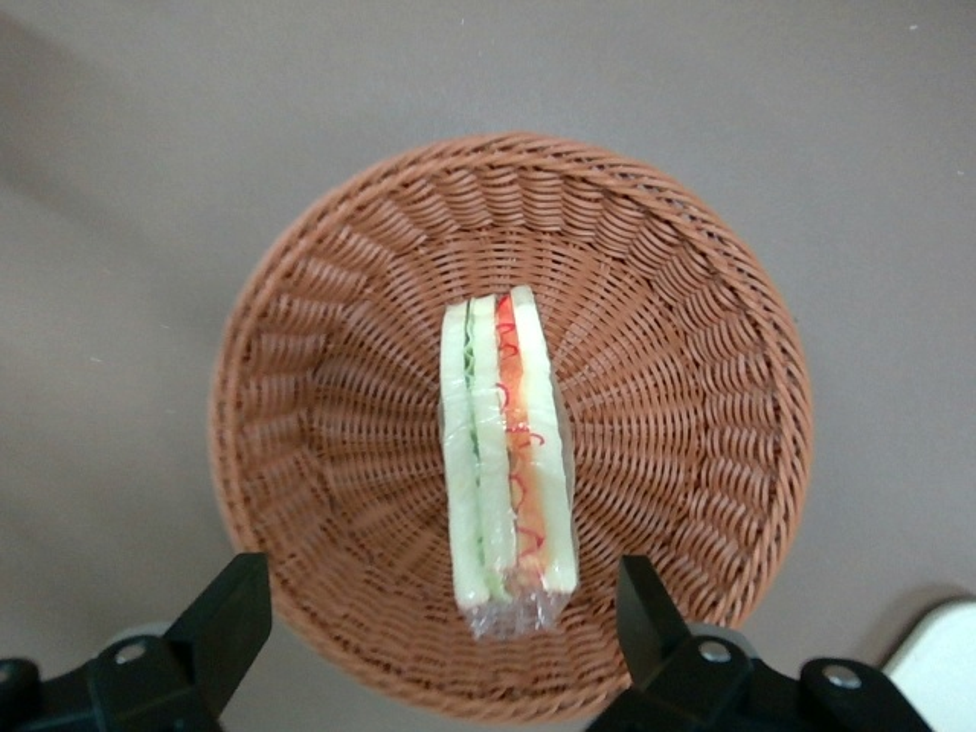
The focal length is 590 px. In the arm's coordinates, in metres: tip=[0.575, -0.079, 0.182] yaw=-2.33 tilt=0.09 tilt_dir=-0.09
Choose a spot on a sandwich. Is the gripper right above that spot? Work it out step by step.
Sandwich: at (507, 459)
Where the gripper would land: (470, 489)
Gap right in the picture: about 0.014 m
Gap up in the picture: about 0.012 m
Picture right, in the arm's axes = (cos(yaw), sin(yaw)) = (cos(-2.33), sin(-2.33)) = (-0.688, -0.725)
Picture up, in the arm's axes = (-sin(yaw), cos(yaw)) = (0.725, -0.688)
Move = gap right * picture right + gap up * picture up = 0.014 * (-0.688, -0.725) + 0.012 * (0.725, -0.688) = (-0.001, -0.018) m
Target = tip + move = (0.575, -0.079) + (-0.001, -0.018) = (0.574, -0.097) m
Length of the move = sqrt((-0.001)^2 + (-0.018)^2) = 0.018 m
Lined up (within 0.02 m)? 0.018 < 0.02, so yes
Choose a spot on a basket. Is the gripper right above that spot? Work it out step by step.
Basket: at (687, 337)
Where the gripper would land: (470, 489)
Gap right in the picture: about 0.109 m
Gap up in the picture: about 0.055 m
Picture right, in the arm's axes = (cos(yaw), sin(yaw)) = (cos(-2.33), sin(-2.33)) = (-0.688, -0.725)
Picture up, in the arm's axes = (-sin(yaw), cos(yaw)) = (0.725, -0.688)
Move = gap right * picture right + gap up * picture up = 0.109 * (-0.688, -0.725) + 0.055 * (0.725, -0.688) = (-0.035, -0.117) m
Target = tip + move = (0.575, -0.079) + (-0.035, -0.117) = (0.540, -0.196) m
Length of the move = sqrt((-0.035)^2 + (-0.117)^2) = 0.122 m
Lined up (within 0.02 m)? 0.122 >= 0.02, so no
